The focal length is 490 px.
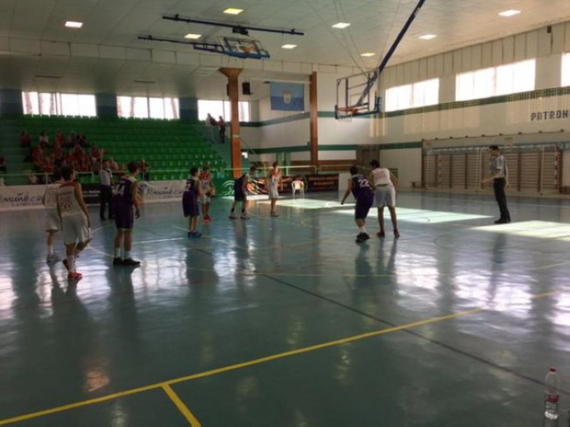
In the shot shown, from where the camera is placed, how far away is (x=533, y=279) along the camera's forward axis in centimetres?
713

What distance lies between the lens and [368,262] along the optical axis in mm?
8617

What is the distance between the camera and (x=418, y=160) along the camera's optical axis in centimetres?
3014

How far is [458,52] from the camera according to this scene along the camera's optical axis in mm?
27000

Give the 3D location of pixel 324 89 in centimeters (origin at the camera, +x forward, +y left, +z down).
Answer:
(3106, -247, -782)

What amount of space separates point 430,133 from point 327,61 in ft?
24.7

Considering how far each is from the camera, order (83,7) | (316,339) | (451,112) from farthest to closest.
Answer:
(451,112) > (83,7) > (316,339)

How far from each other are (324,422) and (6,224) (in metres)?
15.7

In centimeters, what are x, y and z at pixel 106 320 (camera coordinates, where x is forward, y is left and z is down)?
(562, 204, 122)

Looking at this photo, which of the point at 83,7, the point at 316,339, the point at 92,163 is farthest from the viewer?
the point at 92,163

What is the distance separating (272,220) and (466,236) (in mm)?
5949

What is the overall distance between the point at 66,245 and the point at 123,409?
4859 mm

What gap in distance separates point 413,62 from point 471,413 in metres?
29.3

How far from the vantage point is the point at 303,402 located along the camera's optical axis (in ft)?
11.7

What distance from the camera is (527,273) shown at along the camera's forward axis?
748 centimetres

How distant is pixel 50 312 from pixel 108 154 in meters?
23.6

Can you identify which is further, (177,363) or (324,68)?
(324,68)

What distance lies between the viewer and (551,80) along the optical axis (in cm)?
2255

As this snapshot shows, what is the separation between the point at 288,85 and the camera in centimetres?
2712

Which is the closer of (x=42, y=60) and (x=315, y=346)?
(x=315, y=346)

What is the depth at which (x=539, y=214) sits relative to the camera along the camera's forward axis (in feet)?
50.8

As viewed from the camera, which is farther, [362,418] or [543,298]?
[543,298]

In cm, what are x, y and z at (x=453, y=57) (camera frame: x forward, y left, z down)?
(2734, -939, -867)
